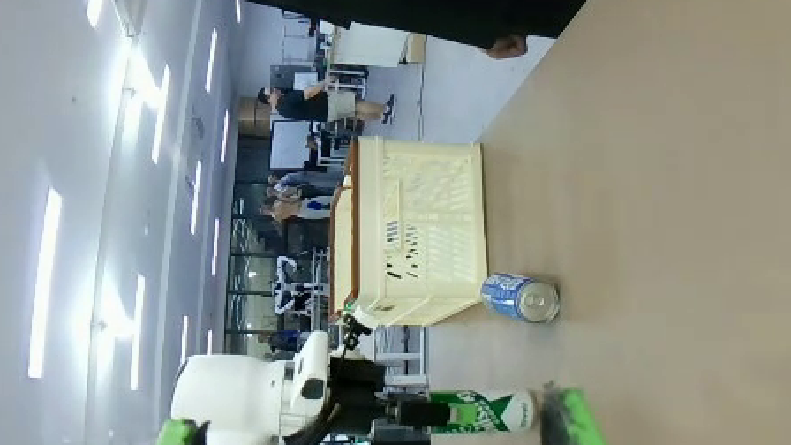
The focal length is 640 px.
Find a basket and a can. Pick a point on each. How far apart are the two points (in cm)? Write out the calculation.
Basket: pixel (421, 202), depth ≈ 86.0 cm
Can: pixel (518, 297), depth ≈ 66.0 cm
Offset across the image ≈ 14.4 cm
Depth offset = 86.0 − 66.0 = 20.0 cm
Total distance = √(offset across the image² + depth offset²) = √(14.4² + 20.0²) = 24.6 cm
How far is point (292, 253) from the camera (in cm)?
467.3
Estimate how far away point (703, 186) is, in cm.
41.2
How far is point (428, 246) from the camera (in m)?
0.85
